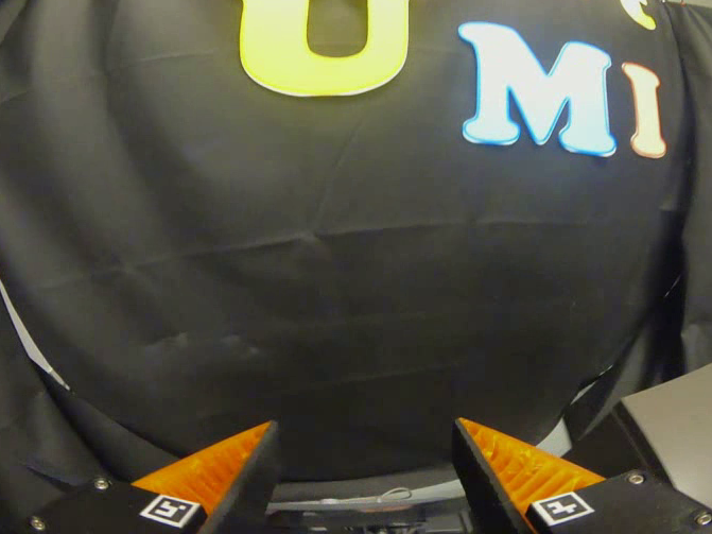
Report the depth value at pixel (439, 80). [centimetres] Answer: 53.1
What's the depth to pixel (554, 453) (centimetres)? Answer: 99.4
What is the depth value of pixel (623, 98) (centimetres)? Answer: 54.5
Distance of pixel (350, 136) from the lens (centimetres)? Answer: 55.0
Can you estimate how far pixel (554, 453) is from pixel (623, 98) (centimetres)? Answer: 138.6
